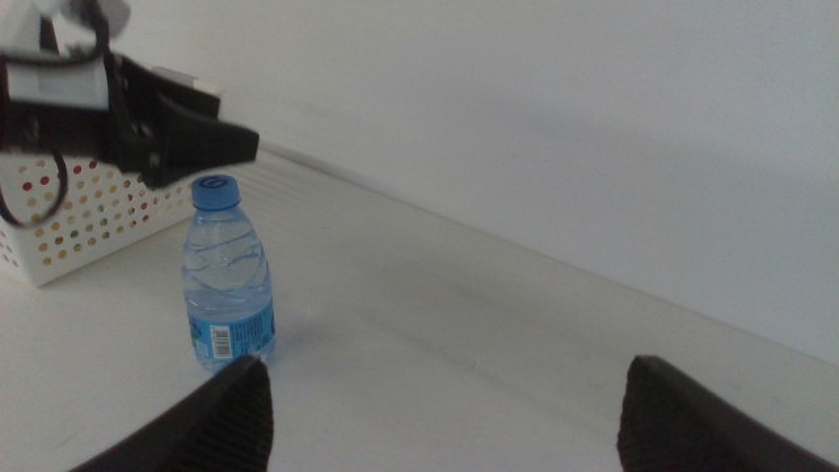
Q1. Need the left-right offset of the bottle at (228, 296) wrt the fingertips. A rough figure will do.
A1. 6 in left

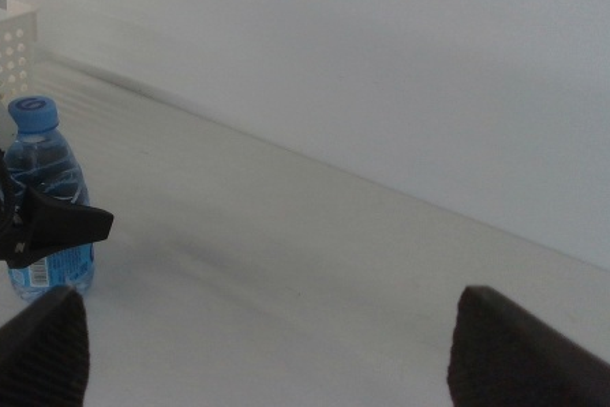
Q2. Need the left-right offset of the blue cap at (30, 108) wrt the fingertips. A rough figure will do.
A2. 6 in left

